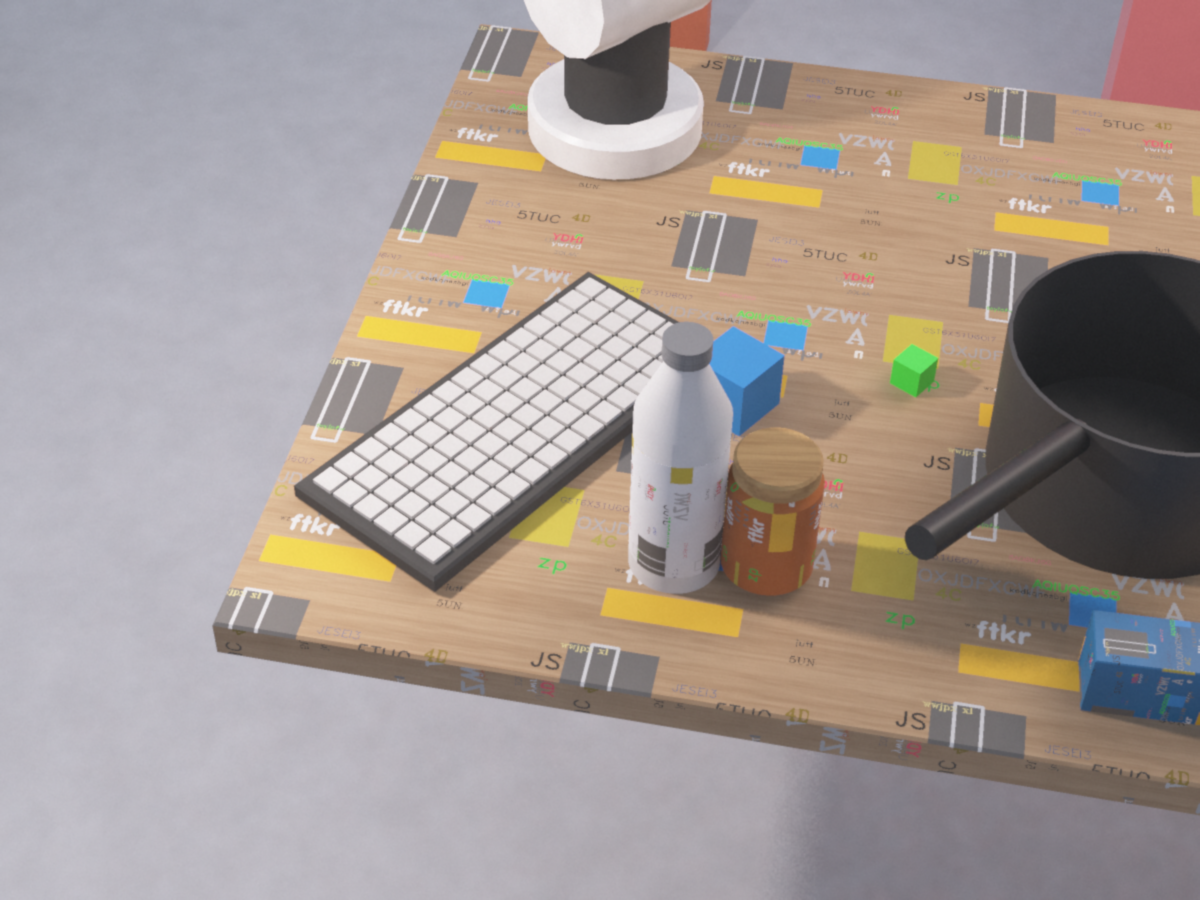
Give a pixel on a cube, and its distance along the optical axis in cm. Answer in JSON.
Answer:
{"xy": [913, 370], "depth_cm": 136.1}

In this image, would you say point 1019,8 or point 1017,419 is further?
point 1019,8

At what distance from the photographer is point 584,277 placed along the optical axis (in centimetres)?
144.3

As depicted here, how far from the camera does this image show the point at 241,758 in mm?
1918

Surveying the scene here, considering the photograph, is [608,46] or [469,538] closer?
[469,538]

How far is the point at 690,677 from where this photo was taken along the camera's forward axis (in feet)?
3.90

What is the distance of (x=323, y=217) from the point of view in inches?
100.08

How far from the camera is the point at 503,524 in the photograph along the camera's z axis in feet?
4.14

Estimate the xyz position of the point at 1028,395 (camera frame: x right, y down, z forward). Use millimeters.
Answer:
(271, -35, 1221)

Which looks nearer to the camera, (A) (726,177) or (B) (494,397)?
(B) (494,397)

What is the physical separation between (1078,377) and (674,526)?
0.37 metres

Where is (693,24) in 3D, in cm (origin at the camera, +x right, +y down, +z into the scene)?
(13.5, -61.5, 278.6)

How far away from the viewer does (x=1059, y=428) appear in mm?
1187

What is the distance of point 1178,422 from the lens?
1.35 metres

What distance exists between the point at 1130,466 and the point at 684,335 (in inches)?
11.57

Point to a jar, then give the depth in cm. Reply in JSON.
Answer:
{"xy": [772, 511], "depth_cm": 117.9}

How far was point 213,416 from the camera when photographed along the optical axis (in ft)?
7.44

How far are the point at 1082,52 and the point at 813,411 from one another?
168.7 cm

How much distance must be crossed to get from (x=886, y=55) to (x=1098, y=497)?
1.74m
